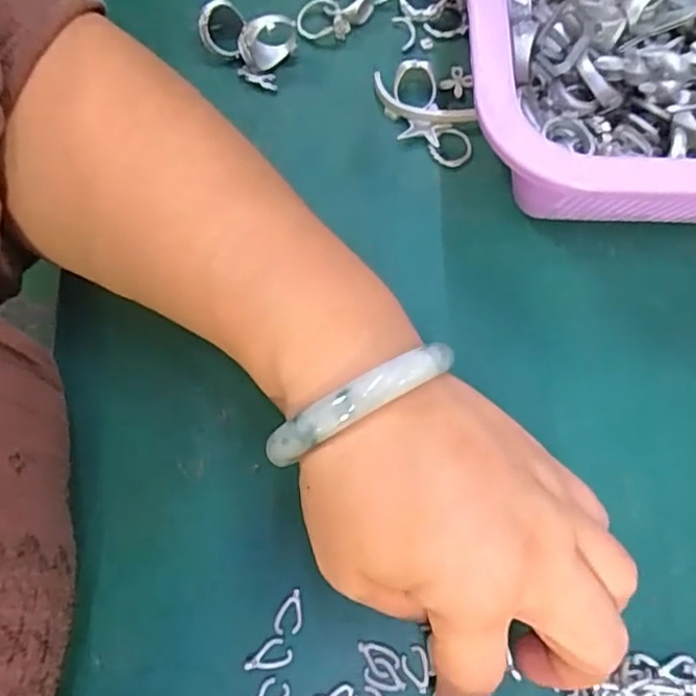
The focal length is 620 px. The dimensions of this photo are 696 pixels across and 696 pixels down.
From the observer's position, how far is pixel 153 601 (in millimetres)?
235

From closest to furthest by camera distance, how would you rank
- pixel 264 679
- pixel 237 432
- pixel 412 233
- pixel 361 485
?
pixel 361 485, pixel 264 679, pixel 237 432, pixel 412 233

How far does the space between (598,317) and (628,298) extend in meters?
0.016

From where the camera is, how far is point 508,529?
0.563 feet

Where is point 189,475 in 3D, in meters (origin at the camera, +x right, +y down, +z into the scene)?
(-0.064, 0.051, 0.248)

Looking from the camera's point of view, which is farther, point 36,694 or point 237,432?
point 237,432

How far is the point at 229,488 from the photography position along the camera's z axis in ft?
0.807

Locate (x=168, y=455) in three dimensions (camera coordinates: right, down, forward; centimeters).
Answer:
(-7.3, 4.4, 25.2)

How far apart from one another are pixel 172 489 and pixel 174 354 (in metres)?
0.056

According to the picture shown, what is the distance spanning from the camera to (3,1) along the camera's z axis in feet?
0.679

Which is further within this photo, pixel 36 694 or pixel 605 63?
pixel 605 63

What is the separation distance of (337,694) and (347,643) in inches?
0.69

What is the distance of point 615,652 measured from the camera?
0.589 ft

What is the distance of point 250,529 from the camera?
24.1 cm

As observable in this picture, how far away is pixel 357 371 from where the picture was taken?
18.0 cm

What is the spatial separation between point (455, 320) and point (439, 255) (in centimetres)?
3.1

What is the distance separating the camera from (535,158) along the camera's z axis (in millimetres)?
199

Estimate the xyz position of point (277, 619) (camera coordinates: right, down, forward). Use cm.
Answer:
(-2.6, 10.2, 23.2)

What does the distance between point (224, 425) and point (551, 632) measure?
14.2 centimetres

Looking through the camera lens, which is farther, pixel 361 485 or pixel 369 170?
pixel 369 170

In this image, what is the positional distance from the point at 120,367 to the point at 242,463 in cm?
6.8

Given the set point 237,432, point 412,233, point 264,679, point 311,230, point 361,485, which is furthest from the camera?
point 412,233

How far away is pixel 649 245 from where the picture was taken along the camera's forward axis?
275mm
